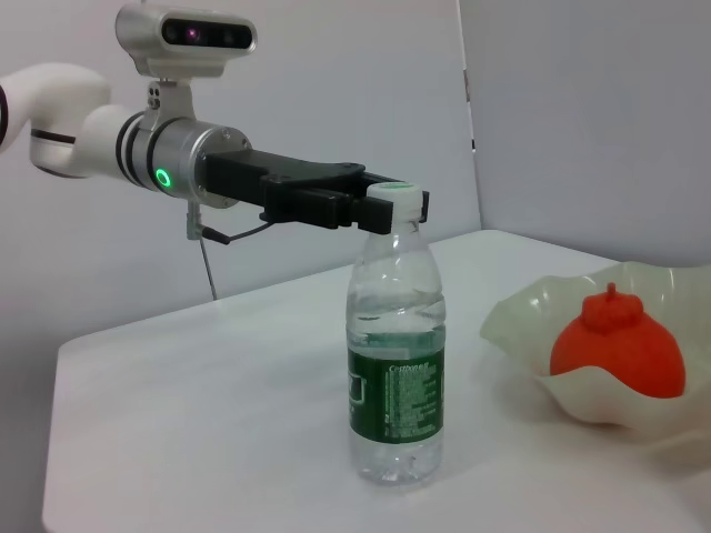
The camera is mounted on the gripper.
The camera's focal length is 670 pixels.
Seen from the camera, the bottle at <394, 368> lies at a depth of thirty-nine centimetres.
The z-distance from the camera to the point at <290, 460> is forty-six centimetres.
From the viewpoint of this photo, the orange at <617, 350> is forty-three centimetres away.
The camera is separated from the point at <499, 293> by seventy-two centimetres.
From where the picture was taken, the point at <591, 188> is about seventy-eight centimetres away.
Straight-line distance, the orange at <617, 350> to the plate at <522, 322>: ten centimetres.
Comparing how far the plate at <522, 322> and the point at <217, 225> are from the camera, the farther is the point at <217, 225>.
